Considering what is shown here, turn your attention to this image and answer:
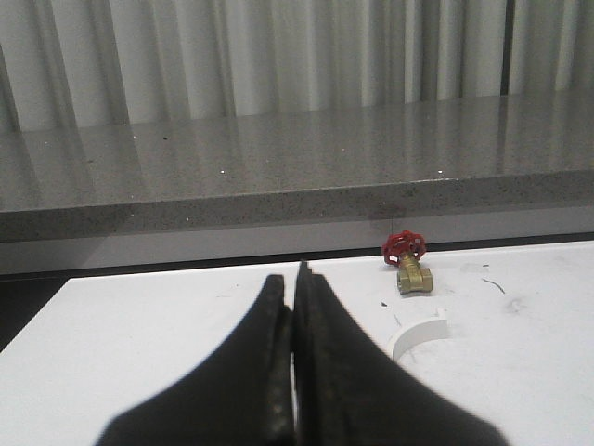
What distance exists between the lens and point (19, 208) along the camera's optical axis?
58.4 cm

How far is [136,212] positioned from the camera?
57.2cm

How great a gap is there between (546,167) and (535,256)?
0.11 meters

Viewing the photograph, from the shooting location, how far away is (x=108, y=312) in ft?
1.66

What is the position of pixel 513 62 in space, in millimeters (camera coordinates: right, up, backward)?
(523, 338, -1112)

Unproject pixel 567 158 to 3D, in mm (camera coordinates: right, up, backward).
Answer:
(343, 56, -583)

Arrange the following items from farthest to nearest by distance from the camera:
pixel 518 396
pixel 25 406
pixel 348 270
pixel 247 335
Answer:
pixel 348 270 > pixel 25 406 > pixel 518 396 > pixel 247 335

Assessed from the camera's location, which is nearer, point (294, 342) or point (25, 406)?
point (294, 342)

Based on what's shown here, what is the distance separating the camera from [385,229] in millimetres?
579

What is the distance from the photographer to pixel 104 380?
0.40m

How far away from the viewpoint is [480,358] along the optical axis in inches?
15.33

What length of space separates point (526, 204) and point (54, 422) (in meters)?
0.54

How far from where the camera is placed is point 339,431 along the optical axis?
62mm

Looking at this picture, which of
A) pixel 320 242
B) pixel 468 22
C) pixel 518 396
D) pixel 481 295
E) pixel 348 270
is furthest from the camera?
pixel 468 22

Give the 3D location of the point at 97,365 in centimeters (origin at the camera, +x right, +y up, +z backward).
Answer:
(-18.3, -15.0, -42.1)

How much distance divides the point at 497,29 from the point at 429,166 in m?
0.67

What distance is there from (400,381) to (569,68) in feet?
4.19

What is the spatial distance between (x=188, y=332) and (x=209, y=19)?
872mm

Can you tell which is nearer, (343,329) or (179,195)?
(343,329)

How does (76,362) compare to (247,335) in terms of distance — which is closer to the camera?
(247,335)

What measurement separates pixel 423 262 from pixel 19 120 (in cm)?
109.7

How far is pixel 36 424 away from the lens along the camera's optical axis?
0.36 m

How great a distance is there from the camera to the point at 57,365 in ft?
1.40
